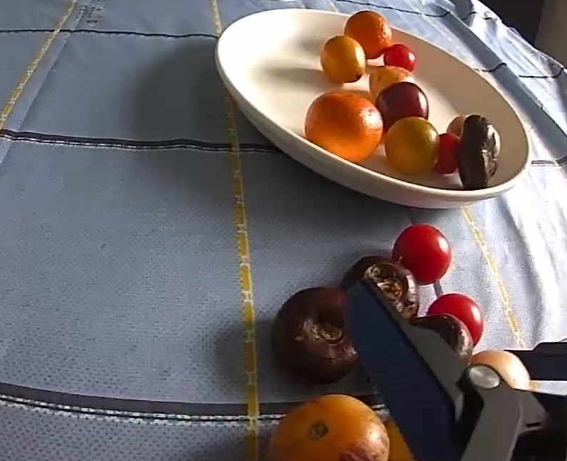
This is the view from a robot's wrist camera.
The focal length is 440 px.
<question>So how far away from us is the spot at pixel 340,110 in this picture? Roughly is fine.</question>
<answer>approximately 0.24m</answer>
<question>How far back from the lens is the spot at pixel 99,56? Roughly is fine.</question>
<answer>approximately 0.32m</answer>
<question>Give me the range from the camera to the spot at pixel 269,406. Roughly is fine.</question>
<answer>approximately 0.18m</answer>
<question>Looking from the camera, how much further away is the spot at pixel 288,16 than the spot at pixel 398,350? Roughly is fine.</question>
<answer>approximately 0.28m</answer>
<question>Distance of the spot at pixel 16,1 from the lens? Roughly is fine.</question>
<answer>approximately 0.38m</answer>
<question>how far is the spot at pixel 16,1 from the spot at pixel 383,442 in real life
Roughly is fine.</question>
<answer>approximately 0.52m</answer>
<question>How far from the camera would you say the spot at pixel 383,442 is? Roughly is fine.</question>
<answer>approximately 0.14m</answer>
